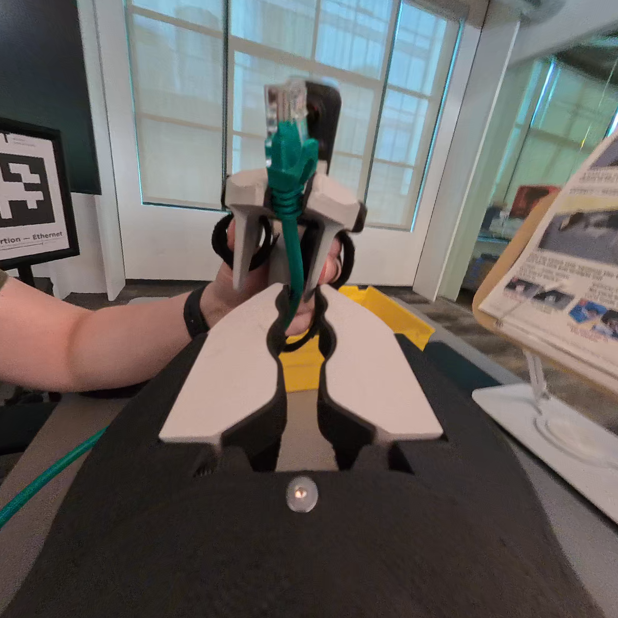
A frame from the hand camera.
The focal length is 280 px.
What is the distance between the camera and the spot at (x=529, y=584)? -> The camera is 4.2 cm from the spot at (x=529, y=584).
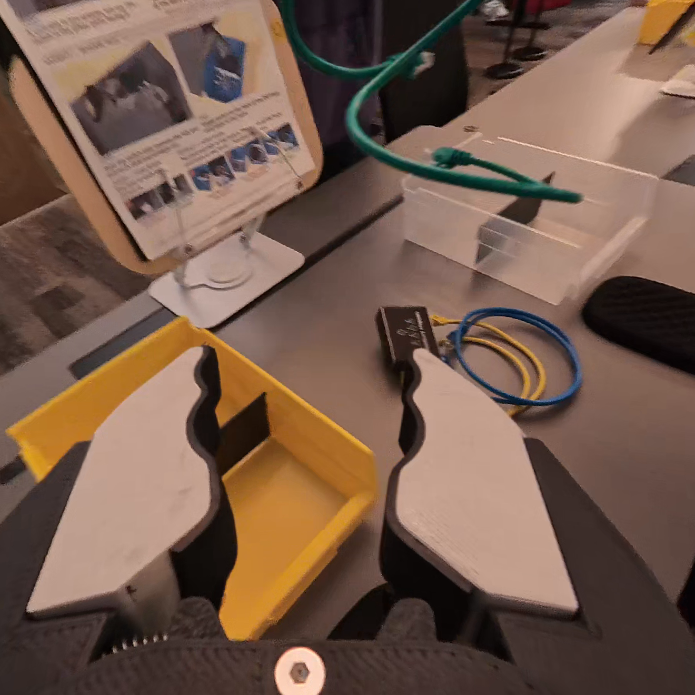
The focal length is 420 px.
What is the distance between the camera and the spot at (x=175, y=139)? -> The camera is 49.4 cm from the spot at (x=175, y=139).
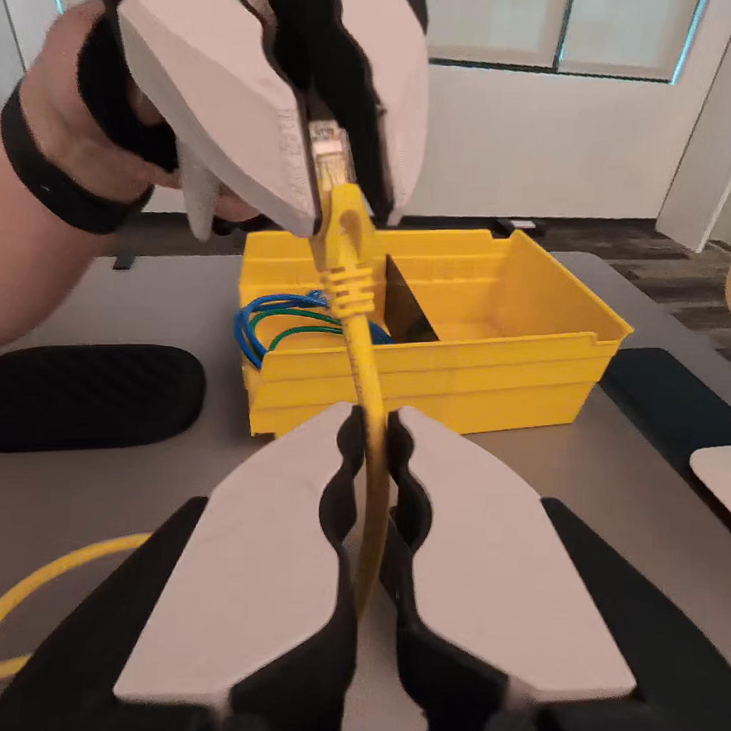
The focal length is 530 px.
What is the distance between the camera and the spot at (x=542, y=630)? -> The camera is 6.6 cm from the spot at (x=542, y=630).
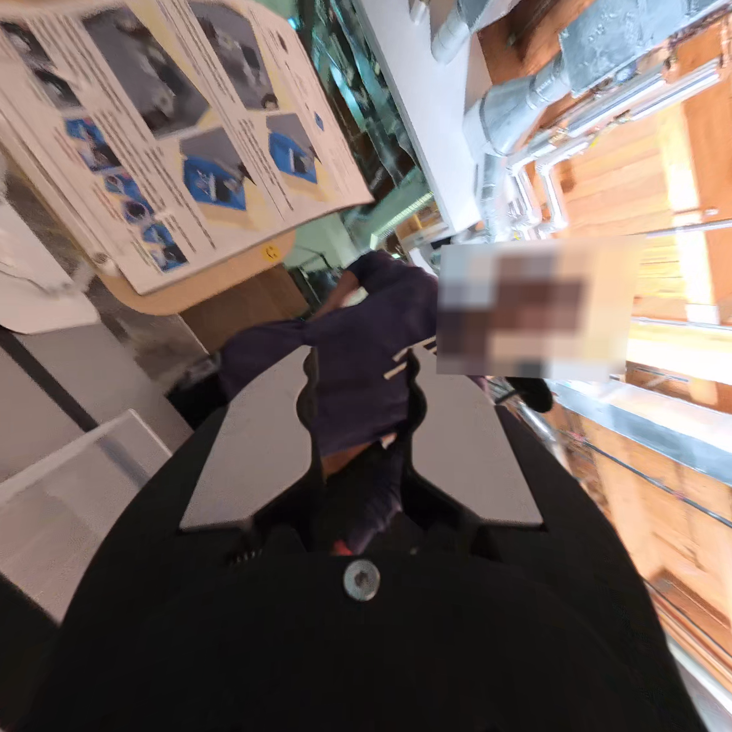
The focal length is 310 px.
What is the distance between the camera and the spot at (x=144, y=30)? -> The camera is 34.3 cm from the spot at (x=144, y=30).
